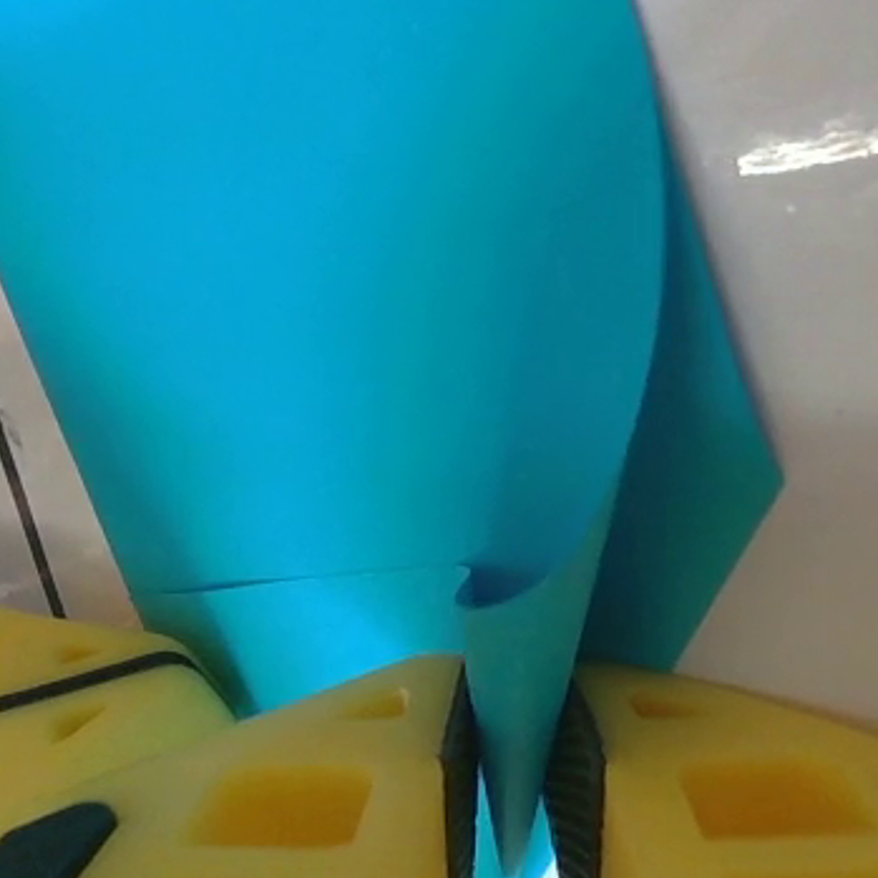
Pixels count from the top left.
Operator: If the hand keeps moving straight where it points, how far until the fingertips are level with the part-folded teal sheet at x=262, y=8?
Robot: 0.9 in
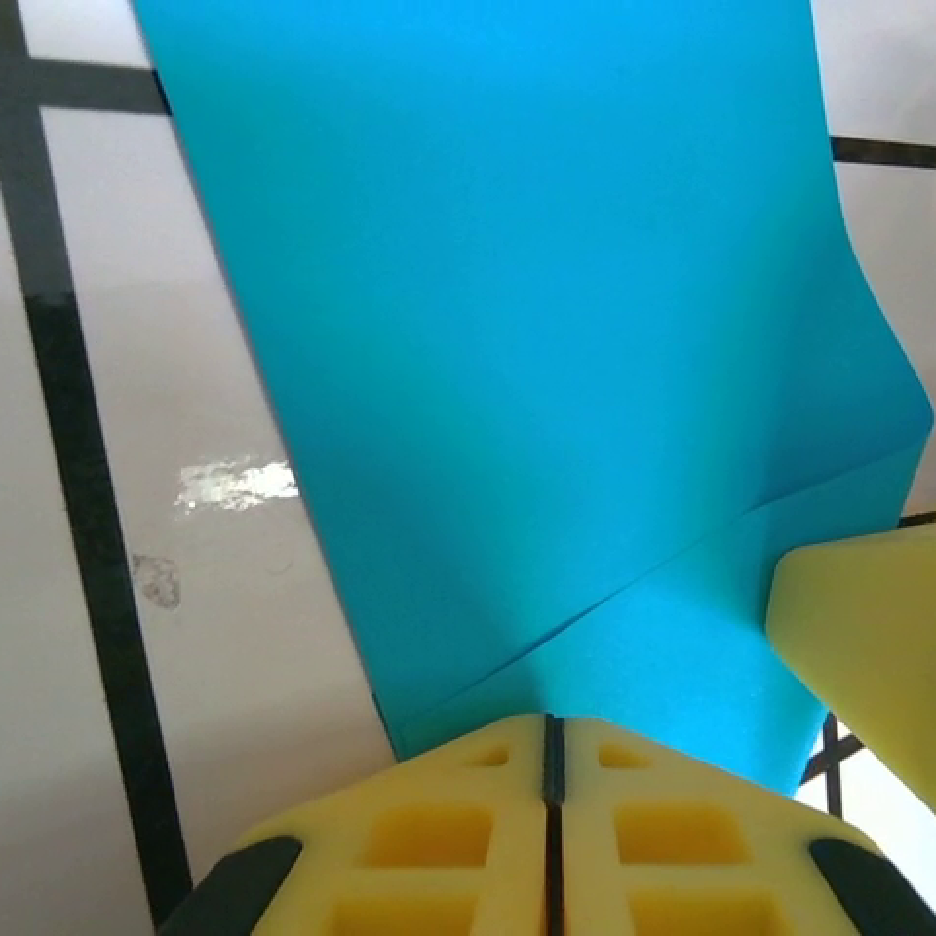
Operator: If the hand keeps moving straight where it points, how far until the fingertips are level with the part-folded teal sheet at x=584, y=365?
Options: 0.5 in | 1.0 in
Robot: 1.0 in
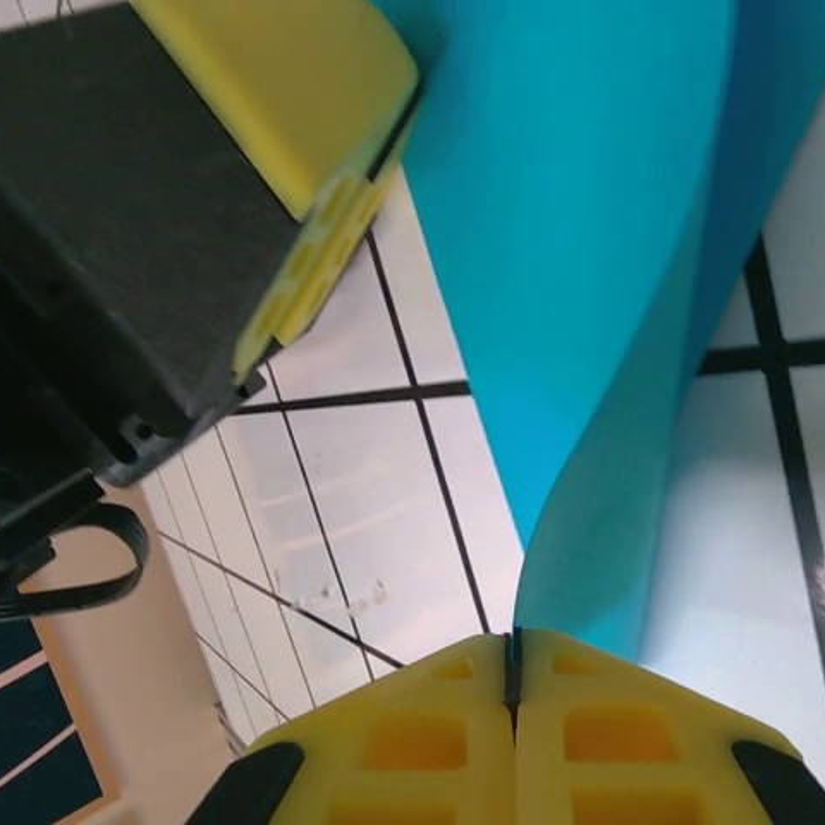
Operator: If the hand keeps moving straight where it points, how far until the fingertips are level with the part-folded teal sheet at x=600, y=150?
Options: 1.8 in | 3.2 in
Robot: 1.8 in
